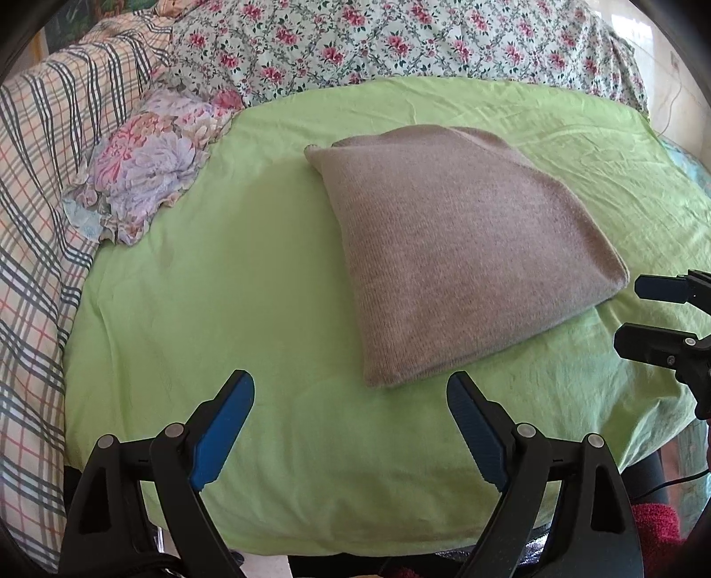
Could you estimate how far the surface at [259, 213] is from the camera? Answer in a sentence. The surface at [259, 213] lies at roughly 30 centimeters from the camera.
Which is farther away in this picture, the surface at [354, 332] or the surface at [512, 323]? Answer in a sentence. From the camera's viewpoint, the farther of the surface at [354, 332] and the surface at [512, 323] is the surface at [354, 332].
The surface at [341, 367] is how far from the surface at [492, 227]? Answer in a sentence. As the crow flies, the surface at [492, 227] to the surface at [341, 367] is 14 centimeters.
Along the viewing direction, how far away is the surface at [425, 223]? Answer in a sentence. The z-distance from the camera to the surface at [425, 223] is 17 centimeters.
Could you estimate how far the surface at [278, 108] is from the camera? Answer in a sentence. The camera is separated from the surface at [278, 108] by 47 centimeters.
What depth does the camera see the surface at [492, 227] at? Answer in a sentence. The surface at [492, 227] has a depth from the camera of 17 centimeters.
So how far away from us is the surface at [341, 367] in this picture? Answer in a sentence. The camera is separated from the surface at [341, 367] by 17 centimeters.
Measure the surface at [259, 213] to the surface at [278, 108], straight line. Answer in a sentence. Going straight from the surface at [259, 213] to the surface at [278, 108] covers 35 centimeters.
